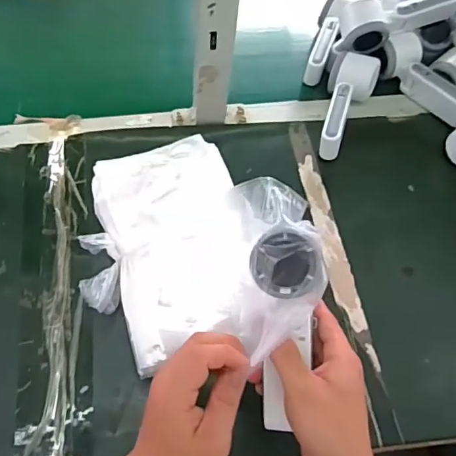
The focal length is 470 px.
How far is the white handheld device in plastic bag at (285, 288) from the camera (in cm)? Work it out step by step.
Opposite edges: (267, 176), (290, 432)
Actual span ≈ 21.6 cm
Span in the image = √((290 - 267)² + (432 - 176)²) = 257 px
Distance = focal length × actual span / span in the image = 470 × 21.6 / 257 = 39.5 cm
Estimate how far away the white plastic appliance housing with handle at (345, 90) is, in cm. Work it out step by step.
Opposite edges: (362, 54), (333, 160)
Actual span ≈ 14.4 cm
Span in the image = √((362 - 333)² + (160 - 54)²) = 110 px
Distance = focal length × actual span / span in the image = 470 × 14.4 / 110 = 61.5 cm
